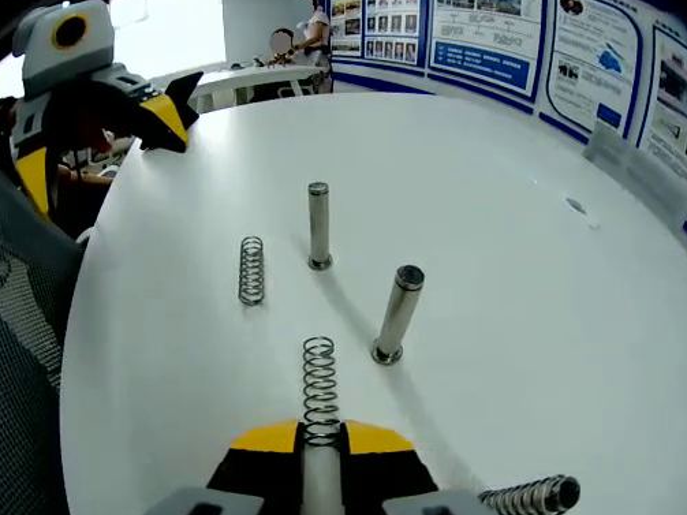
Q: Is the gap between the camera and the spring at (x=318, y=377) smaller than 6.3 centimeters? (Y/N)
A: N
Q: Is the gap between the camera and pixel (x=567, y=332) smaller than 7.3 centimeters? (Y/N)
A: N
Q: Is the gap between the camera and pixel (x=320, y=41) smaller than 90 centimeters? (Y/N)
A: N
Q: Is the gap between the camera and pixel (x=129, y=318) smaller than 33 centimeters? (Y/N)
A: Y
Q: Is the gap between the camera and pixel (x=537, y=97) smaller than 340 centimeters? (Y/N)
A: Y
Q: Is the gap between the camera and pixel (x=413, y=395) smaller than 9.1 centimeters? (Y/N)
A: N
